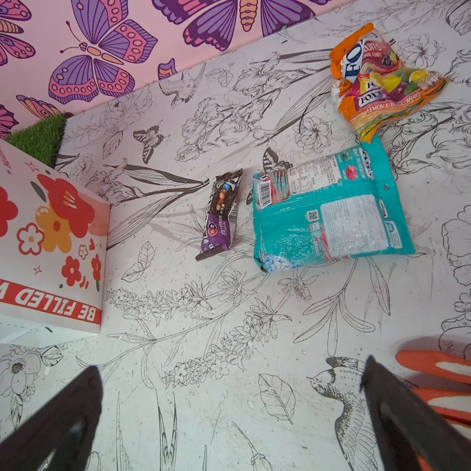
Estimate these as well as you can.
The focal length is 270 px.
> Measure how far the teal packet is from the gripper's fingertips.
0.243 m.
